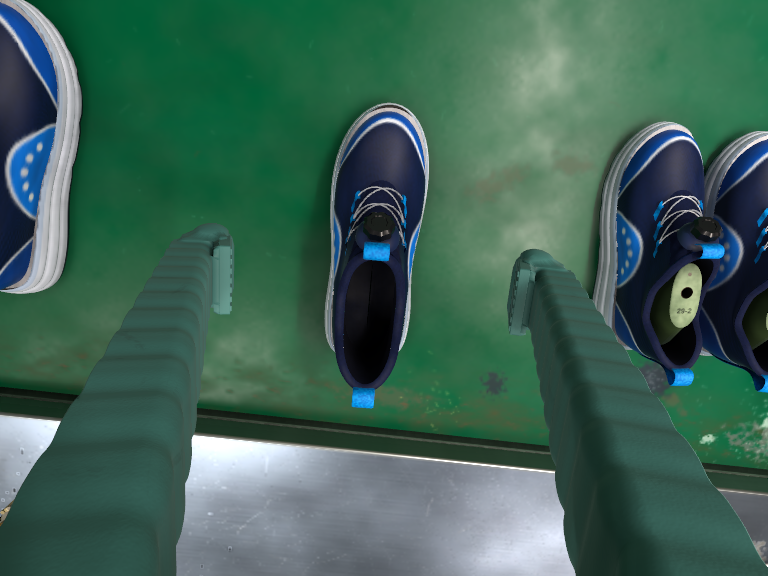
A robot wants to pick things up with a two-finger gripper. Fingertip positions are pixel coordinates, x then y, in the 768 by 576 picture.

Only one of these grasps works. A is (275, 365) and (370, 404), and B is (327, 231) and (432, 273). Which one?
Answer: B

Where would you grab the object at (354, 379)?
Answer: [[315, 265], [431, 279]]

